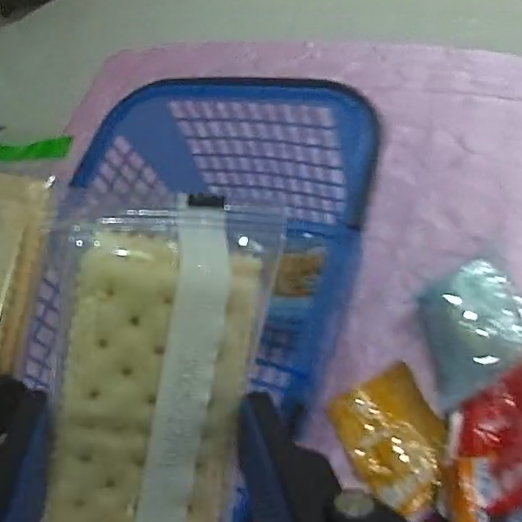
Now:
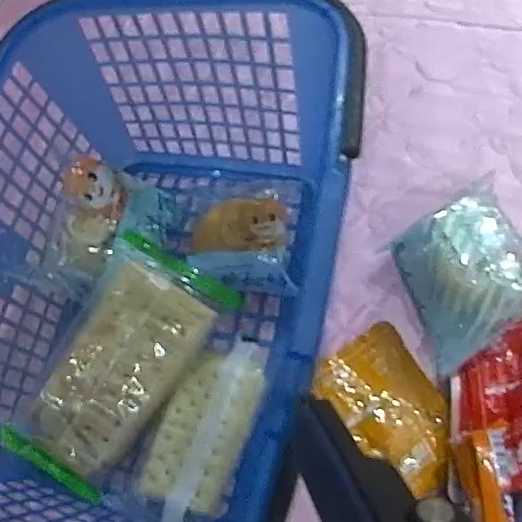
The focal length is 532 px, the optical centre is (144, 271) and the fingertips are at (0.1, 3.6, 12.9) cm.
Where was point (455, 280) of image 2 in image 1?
[462, 331]
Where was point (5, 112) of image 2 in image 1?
[109, 175]
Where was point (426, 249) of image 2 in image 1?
[440, 303]
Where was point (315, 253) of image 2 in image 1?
[332, 307]
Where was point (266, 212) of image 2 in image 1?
[314, 266]
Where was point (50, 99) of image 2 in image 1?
[145, 165]
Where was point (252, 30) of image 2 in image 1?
[305, 120]
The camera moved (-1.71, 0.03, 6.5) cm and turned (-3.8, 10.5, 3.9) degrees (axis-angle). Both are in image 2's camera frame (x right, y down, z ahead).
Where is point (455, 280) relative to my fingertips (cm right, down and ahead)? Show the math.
In image 1: (462, 331)
Lens distortion: too large to triangulate
Depth by eye ~ 20.9 cm
Right of the camera ~ 13.9 cm
Down from the camera ~ 0.4 cm
From the fingertips = (right, down, depth) - fingertips = (13.9, 0.4, 20.9) - (0.1, 3.6, 12.9) = (13.8, -3.2, 8.0) cm
If I closed now, would that point be between the fingertips? no
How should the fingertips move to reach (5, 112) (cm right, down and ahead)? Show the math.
In image 1: (109, 175)
Lens distortion: too large to triangulate
Depth by eye ~ 23.3 cm
Right of the camera ~ -6.5 cm
Down from the camera ~ -7.3 cm
From the fingertips = (right, down, depth) - fingertips = (-6.5, -7.3, 23.3) - (0.1, 3.6, 12.9) = (-6.6, -10.9, 10.4) cm
If I closed now, would that point be between the fingertips? no
